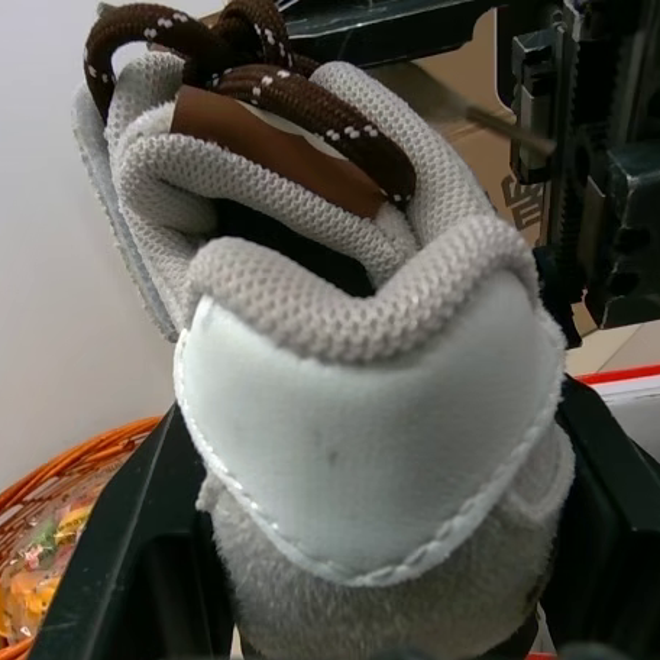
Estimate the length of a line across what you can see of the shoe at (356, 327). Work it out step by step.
Real span ≈ 4.2 cm
Endpoints: (175, 388), (535, 269)
Apparent span = √((535 − 175)² + (388 − 269)²) = 379 px
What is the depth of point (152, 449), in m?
0.073
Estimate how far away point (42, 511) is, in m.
0.499
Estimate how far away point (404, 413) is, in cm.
5.5
